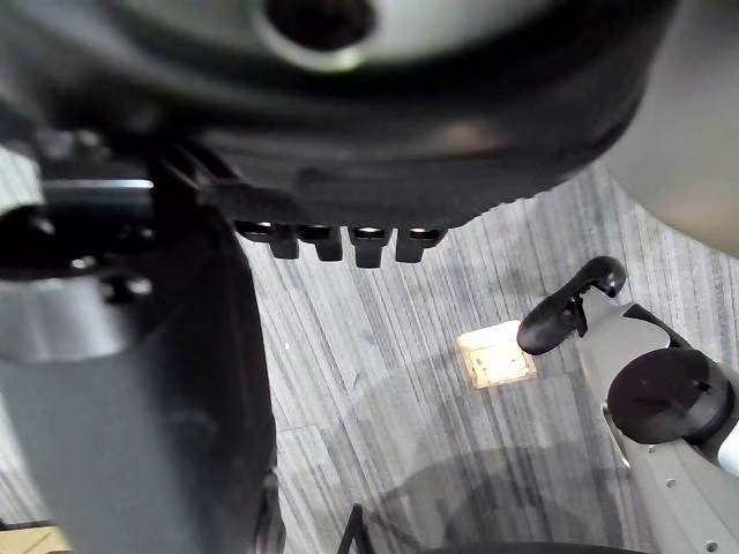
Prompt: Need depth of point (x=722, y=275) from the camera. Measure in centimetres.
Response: approx. 51.7cm

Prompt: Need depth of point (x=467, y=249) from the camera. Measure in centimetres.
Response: approx. 60.7cm

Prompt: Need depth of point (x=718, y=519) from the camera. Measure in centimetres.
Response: approx. 21.6cm

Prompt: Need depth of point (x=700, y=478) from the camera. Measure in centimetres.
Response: approx. 23.9cm

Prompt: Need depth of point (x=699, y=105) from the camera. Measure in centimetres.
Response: approx. 14.1cm

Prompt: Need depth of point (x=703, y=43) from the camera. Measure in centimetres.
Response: approx. 12.3cm

